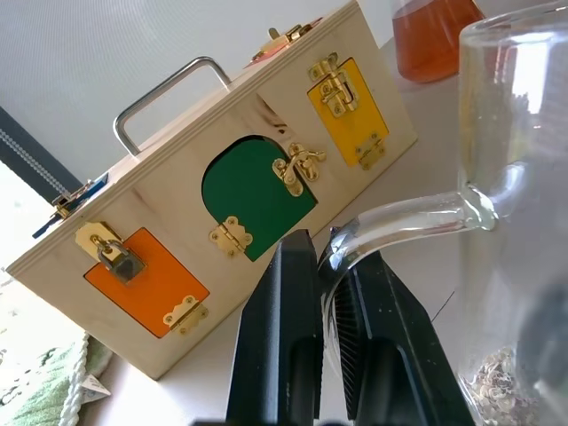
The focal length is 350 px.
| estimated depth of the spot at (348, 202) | 29.1 centimeters |
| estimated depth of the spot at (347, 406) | 7.2 centimeters |
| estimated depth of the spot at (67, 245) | 20.9 centimeters |
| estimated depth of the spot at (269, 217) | 26.2 centimeters |
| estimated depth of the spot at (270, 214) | 26.2 centimeters |
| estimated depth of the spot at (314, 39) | 24.6 centimeters |
